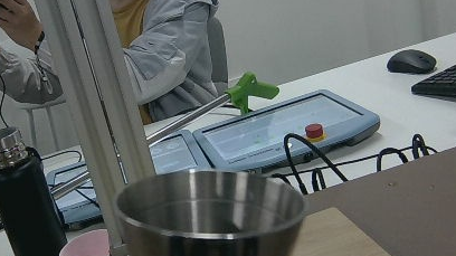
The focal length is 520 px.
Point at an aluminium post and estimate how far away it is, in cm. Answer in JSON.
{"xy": [78, 34], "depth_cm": 45.8}
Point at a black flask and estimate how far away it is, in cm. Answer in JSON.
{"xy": [21, 201], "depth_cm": 65.1}
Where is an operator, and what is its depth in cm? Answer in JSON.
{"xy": [134, 12], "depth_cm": 130.7}
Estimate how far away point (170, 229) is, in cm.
14.8
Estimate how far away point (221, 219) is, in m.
0.150
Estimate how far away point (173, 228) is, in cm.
14.8
